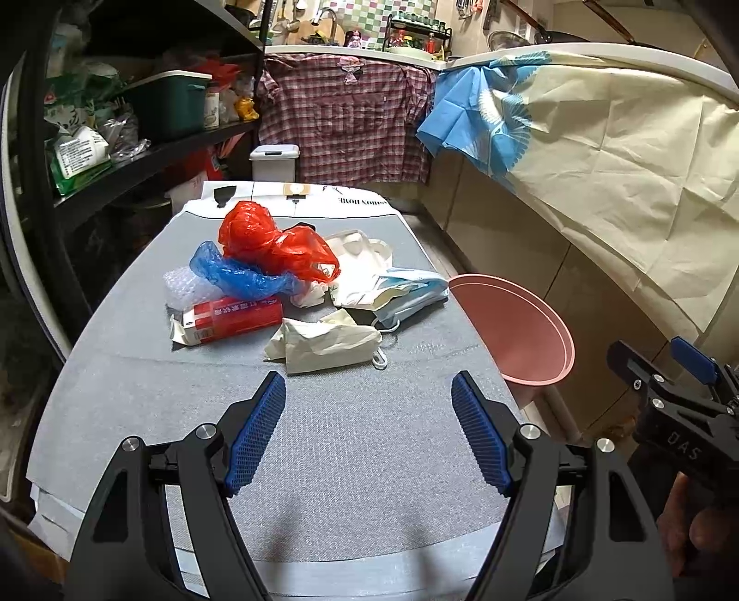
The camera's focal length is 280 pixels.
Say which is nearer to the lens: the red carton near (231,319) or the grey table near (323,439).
The grey table
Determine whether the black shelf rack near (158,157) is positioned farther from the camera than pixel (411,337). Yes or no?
Yes
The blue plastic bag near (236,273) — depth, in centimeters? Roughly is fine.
23 cm
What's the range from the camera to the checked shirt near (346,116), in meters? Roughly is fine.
1.07 m
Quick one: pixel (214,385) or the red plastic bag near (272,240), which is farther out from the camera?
The red plastic bag near (272,240)
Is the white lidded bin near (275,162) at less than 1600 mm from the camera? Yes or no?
Yes
